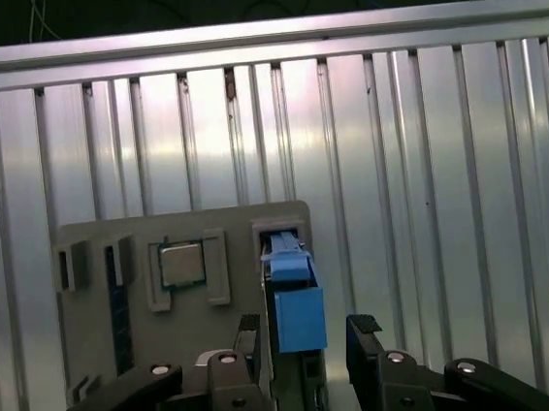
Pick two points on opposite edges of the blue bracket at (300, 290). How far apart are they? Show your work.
Actual size ≈ 2.1 cm
Opposite edges: (273, 295), (320, 287)
Size in the image = √((320 - 273)² + (295 - 287)²) = 48 px
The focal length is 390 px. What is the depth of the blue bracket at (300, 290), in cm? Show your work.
Distance = focal length · actual size / size in the image = 390 · 2.1 / 48 = 17.1 cm
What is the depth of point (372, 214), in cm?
33.0
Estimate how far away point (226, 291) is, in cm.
30.5
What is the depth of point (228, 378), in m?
0.099
